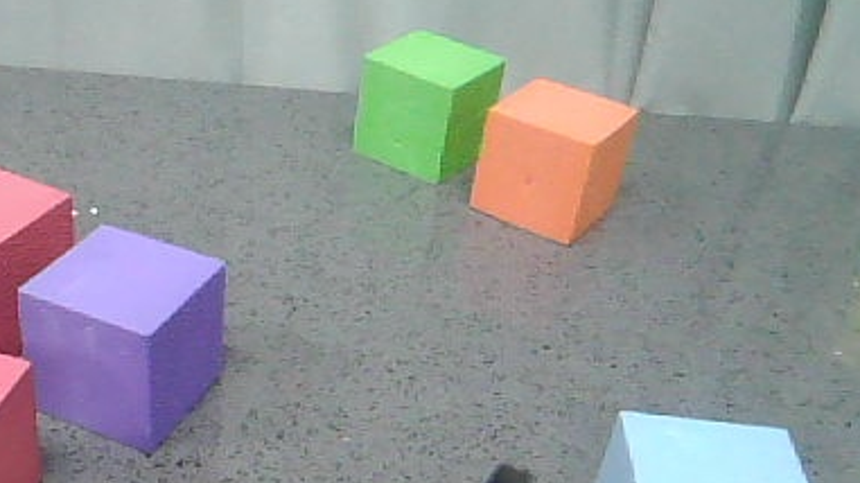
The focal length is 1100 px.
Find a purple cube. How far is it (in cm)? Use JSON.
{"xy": [123, 319], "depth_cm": 41.6}
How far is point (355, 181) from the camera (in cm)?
64.0
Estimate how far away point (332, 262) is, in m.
0.569
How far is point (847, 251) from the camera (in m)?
0.612
